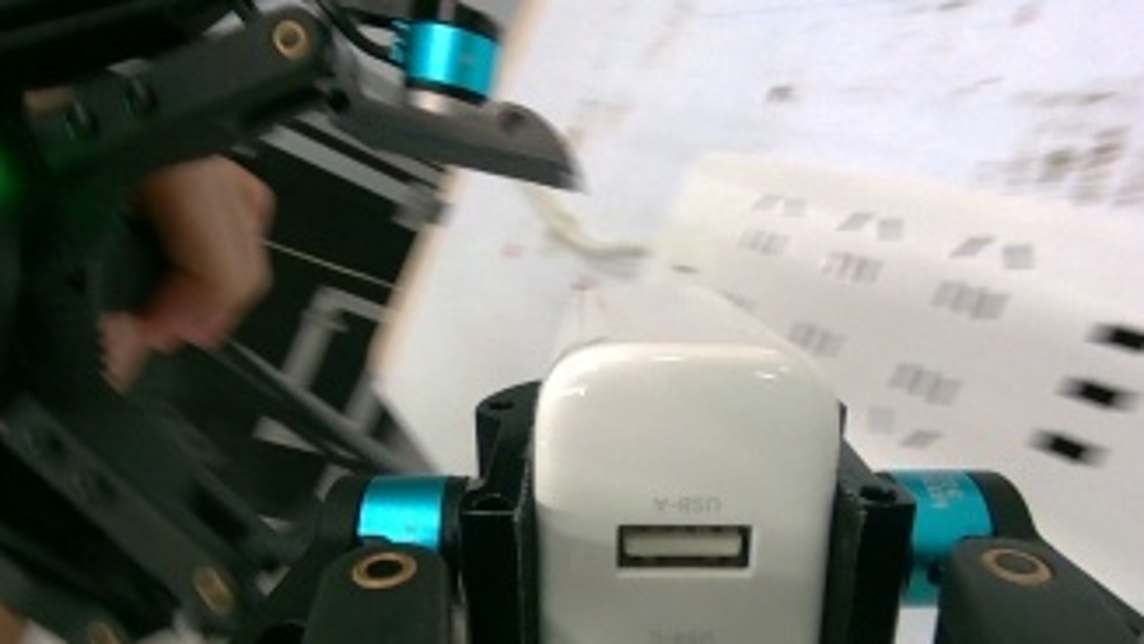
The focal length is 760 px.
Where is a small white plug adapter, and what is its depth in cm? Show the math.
Pixel: (683, 428)
Endpoints: (541, 532), (823, 556)
Size in pixels = √((823 - 541)² + (556 - 532)²) = 283 px
Physical size ≈ 3.0 cm
Distance from the camera = focal length · physical size / size in pixels = 760 · 3.0 / 283 = 8.1 cm
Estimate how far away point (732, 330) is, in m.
0.083
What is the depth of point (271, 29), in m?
0.123
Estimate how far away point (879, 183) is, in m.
0.237
